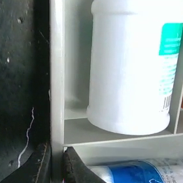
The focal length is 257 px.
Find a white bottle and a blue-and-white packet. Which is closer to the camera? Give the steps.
White bottle: at (136, 50), depth ≈ 11.4 cm
Blue-and-white packet: at (156, 174), depth ≈ 17.0 cm
Comparison: 11.4 < 17.0
Closer to the camera: white bottle
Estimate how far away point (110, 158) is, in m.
0.18
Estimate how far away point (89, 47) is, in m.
0.15
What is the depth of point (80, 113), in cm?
16.5
